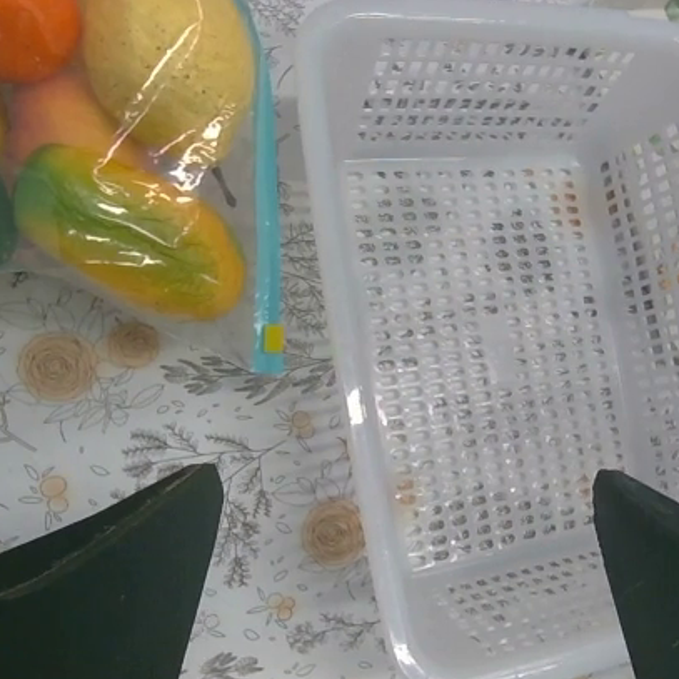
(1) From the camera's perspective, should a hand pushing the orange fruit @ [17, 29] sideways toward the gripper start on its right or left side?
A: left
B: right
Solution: A
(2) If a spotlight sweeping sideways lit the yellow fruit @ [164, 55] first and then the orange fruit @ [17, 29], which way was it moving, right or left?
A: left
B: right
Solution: A
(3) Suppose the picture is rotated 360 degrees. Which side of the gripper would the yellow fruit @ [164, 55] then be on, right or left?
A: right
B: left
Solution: B
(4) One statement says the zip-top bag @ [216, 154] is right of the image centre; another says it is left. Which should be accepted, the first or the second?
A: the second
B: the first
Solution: A
